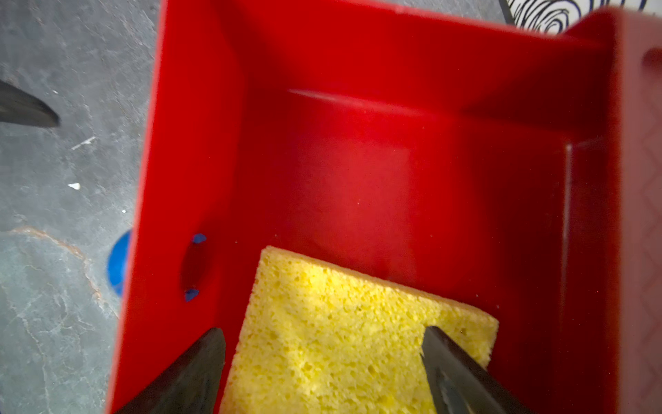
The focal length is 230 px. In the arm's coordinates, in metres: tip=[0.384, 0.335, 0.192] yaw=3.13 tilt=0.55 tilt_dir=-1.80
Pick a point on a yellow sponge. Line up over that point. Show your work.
Yellow sponge: pixel (348, 311)
Spot straight below the gripper: (319, 310)
Error right in the image: about 0.016 m
Error up in the image: about -0.001 m
Image right, in the arm's axes = (cos(yaw), sin(yaw)) = (cos(3.13), sin(3.13)) = (-1.000, 0.012)
Image up, in the arm's axes = (-sin(yaw), cos(yaw)) = (-0.012, -1.000)
Move = error right * image right + error up * image up = 0.016 * (-1.000, 0.012) + (-0.001) * (-0.012, -1.000) = (-0.016, 0.001) m
Goal = tip + move = (0.384, 0.335) + (-0.016, 0.001) = (0.368, 0.336) m
Length of the move = sqrt((-0.016)^2 + 0.001^2) = 0.016 m
Lined up before moving (within 0.02 m)? 0.016 < 0.02, so yes
